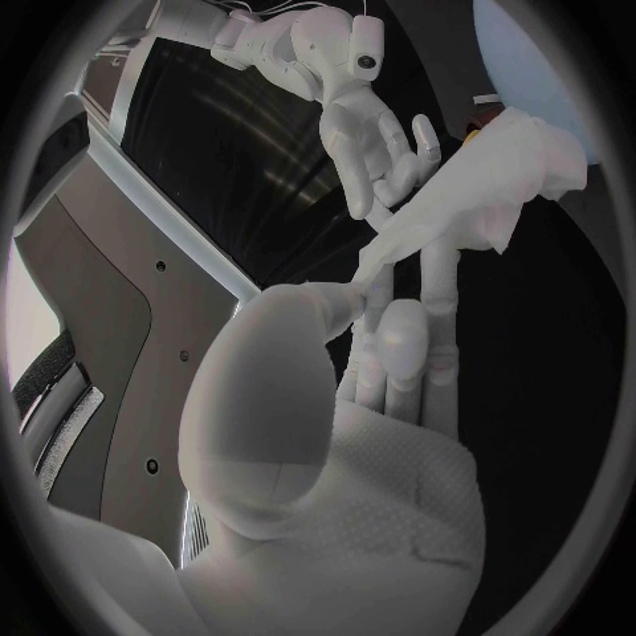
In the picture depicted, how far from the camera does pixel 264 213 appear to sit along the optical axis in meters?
1.17

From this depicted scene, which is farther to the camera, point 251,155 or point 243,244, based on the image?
point 243,244

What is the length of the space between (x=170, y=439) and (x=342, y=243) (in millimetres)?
1421

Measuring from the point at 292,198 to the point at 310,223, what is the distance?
0.19m

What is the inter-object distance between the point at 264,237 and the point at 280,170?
0.44 m

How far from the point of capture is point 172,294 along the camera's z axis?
0.96m

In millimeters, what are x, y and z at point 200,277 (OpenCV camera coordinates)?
(-882, -251, 1150)

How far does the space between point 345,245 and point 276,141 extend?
66.9cm

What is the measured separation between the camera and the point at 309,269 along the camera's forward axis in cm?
122.1

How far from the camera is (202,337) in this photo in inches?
42.73

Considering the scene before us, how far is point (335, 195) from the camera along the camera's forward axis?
3.482 ft

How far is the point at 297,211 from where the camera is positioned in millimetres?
1152

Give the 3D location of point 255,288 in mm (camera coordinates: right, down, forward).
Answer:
(-572, -225, 1520)

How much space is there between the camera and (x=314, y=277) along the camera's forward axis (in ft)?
3.72

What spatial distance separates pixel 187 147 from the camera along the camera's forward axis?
817 millimetres

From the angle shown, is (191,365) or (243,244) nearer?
(191,365)

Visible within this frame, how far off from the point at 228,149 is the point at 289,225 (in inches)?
23.84

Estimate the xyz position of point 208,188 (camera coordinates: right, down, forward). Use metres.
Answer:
(-0.800, -0.757, 1.022)

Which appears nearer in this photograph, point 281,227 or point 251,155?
point 251,155

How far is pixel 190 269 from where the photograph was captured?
1093mm

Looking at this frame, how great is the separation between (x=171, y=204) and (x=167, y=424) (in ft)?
4.24
